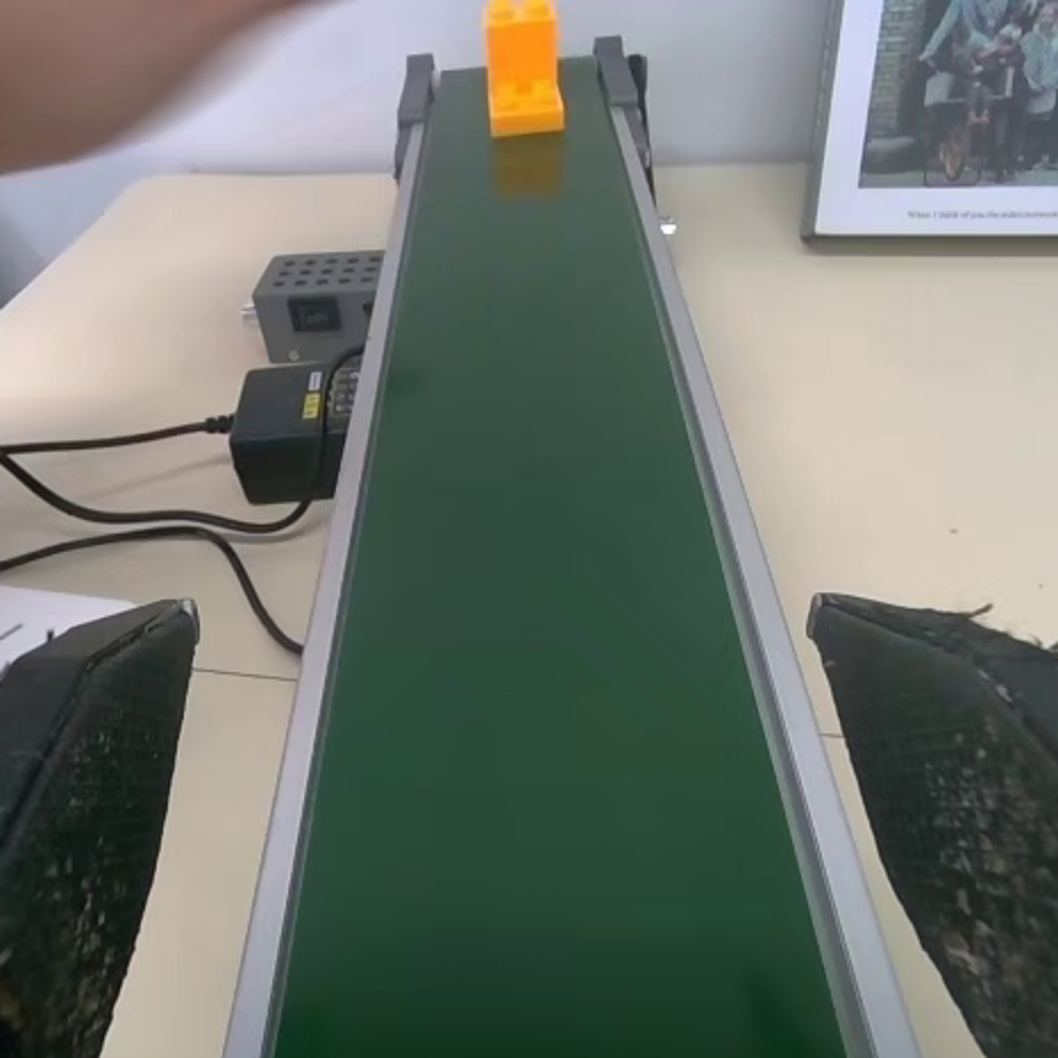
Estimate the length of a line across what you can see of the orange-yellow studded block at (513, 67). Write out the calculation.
Real size ≈ 3.0 cm
Edges: (490, 68), (558, 66)
Apparent size = sqrt((558 - 490)^2 + (68 - 66)^2) = 68 px
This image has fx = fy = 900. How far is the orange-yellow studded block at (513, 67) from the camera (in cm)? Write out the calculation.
Depth = focal length * real size / apparent size = 900 * 3.0 / 68 = 39.7 cm
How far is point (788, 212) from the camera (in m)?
0.475
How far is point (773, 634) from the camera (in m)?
0.174
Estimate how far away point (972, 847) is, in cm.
7.3
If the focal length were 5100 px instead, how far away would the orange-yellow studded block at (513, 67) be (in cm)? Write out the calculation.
Depth = focal length * real size / apparent size = 5100 * 3.0 / 68 = 225.0 cm
